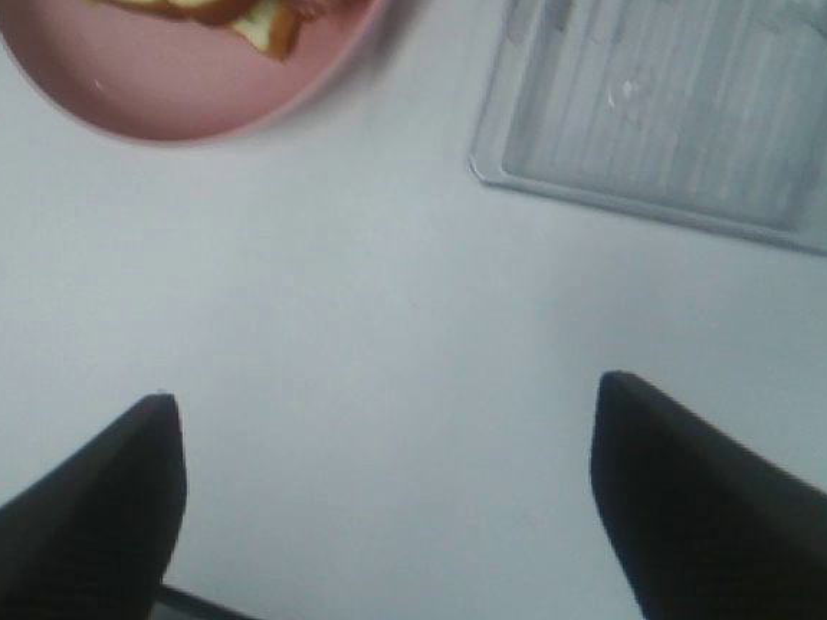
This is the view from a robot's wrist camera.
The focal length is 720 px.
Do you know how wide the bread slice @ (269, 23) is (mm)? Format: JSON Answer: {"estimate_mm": 24}
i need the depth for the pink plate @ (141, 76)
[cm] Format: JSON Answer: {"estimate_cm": 34}
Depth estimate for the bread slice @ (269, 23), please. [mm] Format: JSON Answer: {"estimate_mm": 300}
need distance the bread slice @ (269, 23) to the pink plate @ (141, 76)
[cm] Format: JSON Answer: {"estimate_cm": 8}
